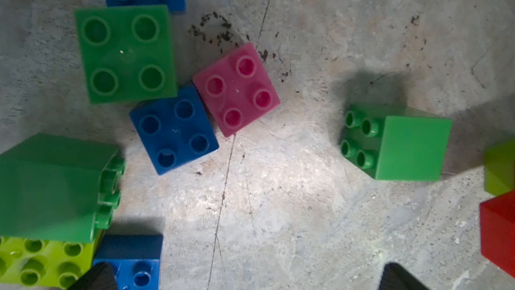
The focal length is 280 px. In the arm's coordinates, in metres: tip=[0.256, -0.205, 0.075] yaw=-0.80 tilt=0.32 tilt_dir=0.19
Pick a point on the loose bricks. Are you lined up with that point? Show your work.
Loose bricks: pixel (129, 54)
Going straight down, the gripper lands at: (225, 179)
Error right in the picture ≈ -0.039 m
Error up in the picture ≈ 0.067 m
Picture right, in the arm's axes = (cos(yaw), sin(yaw)) = (cos(-0.80), sin(-0.80)) = (0.697, -0.717)
Picture up, in the arm's axes = (-sin(yaw), cos(yaw)) = (0.717, 0.697)
Move = error right × picture right + error up × picture up = -0.039 × (0.697, -0.717) + 0.067 × (0.717, 0.697) = (0.021, 0.075) m
Target = tip + move = (0.256, -0.205) + (0.021, 0.075) = (0.277, -0.130) m
Distance to move = √(0.021² + 0.075²) = 0.078 m
Lined up (within 0.02 m)? 0.078 ≥ 0.02, so no
